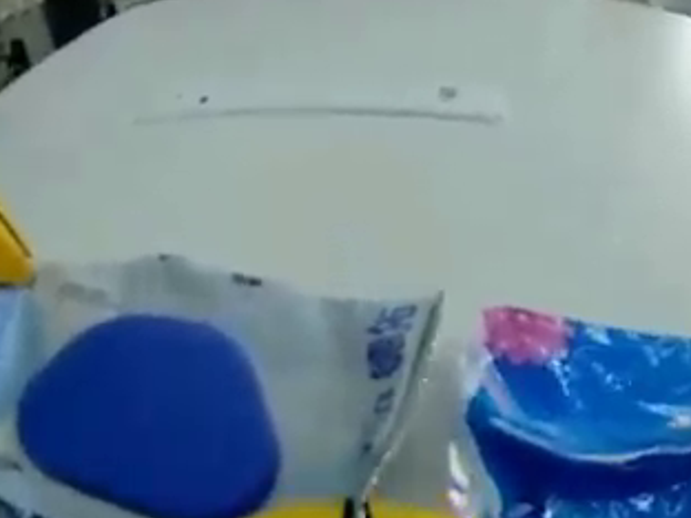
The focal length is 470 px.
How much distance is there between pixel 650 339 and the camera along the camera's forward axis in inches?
6.00

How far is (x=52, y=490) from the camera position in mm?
129

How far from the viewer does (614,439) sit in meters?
0.112

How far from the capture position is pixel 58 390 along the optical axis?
15.3 cm

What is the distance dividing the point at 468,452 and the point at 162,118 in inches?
13.67

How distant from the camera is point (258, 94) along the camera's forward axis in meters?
0.360

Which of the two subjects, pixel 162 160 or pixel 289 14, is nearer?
pixel 162 160

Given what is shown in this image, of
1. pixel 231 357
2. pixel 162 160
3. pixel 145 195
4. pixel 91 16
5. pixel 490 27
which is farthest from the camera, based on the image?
pixel 91 16

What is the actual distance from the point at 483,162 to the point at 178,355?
0.198m

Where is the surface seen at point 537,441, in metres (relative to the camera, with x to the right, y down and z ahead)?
(0.053, 0.050, 0.113)

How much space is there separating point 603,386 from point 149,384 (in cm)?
16.1

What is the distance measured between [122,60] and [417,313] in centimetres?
56.5

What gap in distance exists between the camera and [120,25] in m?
0.720

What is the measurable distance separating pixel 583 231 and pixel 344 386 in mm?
152

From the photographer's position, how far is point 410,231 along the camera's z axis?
223 millimetres

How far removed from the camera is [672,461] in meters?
0.103

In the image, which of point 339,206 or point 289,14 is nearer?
point 339,206

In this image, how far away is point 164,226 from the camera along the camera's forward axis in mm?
245

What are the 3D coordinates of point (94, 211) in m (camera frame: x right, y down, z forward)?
(-0.162, -0.033, 0.269)

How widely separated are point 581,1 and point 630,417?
72.2cm

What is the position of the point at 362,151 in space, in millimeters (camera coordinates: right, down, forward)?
(10, -66, 279)

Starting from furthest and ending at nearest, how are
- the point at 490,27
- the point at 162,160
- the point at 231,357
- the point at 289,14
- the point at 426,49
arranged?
the point at 289,14
the point at 490,27
the point at 426,49
the point at 162,160
the point at 231,357

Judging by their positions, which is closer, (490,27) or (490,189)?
(490,189)
